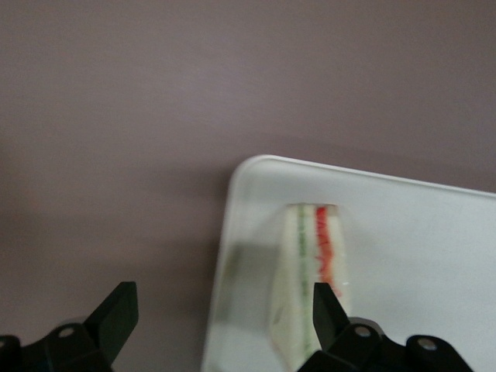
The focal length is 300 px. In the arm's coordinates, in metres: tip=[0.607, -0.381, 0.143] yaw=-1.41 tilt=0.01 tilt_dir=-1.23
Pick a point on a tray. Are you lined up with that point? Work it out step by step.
Tray: at (418, 248)
Where the gripper would land: (235, 221)
Gap right in the image ≈ 0.188 m
Gap up in the image ≈ -0.035 m
Image right, in the arm's axes = (cos(yaw), sin(yaw)) = (cos(-1.41), sin(-1.41)) = (0.160, -0.987)
Image up, in the arm's axes = (-sin(yaw), cos(yaw)) = (0.987, 0.160)
Move = gap right × image right + gap up × image up = 0.188 × (0.160, -0.987) + (-0.035) × (0.987, 0.160) = (-0.004, -0.191) m
Goal = tip + move = (0.607, -0.381) + (-0.004, -0.191) = (0.603, -0.572) m
Length of the move = √((-0.004)² + (-0.191)²) = 0.191 m
Lined up (within 0.02 m)? 0.191 ≥ 0.02, so no
